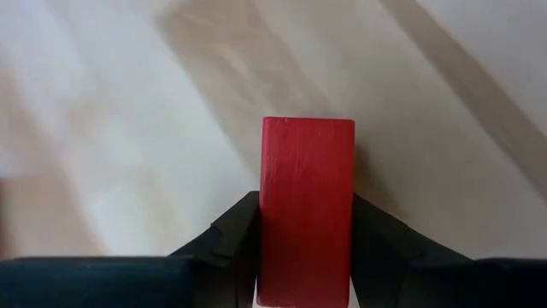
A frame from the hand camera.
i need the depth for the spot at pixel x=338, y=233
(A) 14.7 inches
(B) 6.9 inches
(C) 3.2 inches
C
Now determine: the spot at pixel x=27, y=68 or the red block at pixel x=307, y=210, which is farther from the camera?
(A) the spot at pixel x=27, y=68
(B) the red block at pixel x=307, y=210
A
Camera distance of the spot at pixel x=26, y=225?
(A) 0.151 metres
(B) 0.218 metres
A
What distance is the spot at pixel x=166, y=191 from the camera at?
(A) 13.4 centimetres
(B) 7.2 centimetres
A
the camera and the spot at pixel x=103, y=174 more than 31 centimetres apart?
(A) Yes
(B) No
B
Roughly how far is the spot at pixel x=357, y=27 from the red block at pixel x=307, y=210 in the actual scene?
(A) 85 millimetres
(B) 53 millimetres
A
